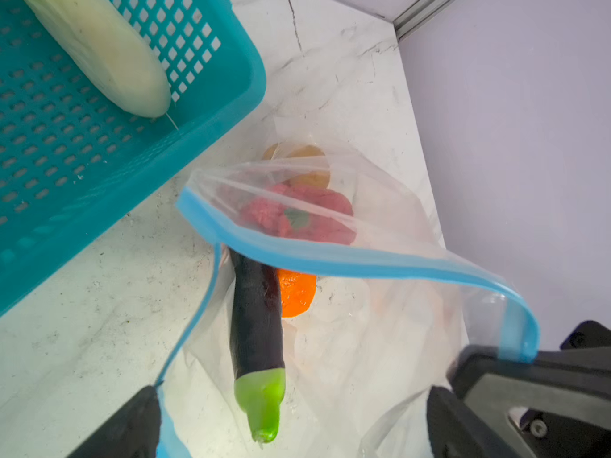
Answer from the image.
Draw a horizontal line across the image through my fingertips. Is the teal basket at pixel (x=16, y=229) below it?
No.
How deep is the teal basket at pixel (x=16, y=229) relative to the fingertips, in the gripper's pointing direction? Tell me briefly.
Roughly 0.133 m ahead of the tips.
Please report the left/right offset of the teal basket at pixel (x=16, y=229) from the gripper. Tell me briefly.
0.197 m to the left, approximately.
